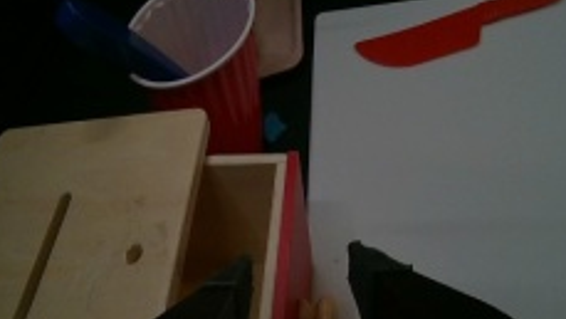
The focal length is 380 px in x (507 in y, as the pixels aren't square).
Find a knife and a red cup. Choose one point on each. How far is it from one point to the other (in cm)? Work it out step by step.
Knife: at (456, 33), depth ≈ 34.0 cm
Red cup: at (203, 23), depth ≈ 29.5 cm
Gap across the image ≈ 21.7 cm
Depth gap = 34.0 - 29.5 = 4.5 cm
Distance = √(gap across the image² + depth gap²) = √(21.7² + 4.5²) = 22.2 cm
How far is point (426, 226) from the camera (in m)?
0.26
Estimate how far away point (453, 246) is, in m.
0.25
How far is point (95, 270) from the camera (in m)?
0.17
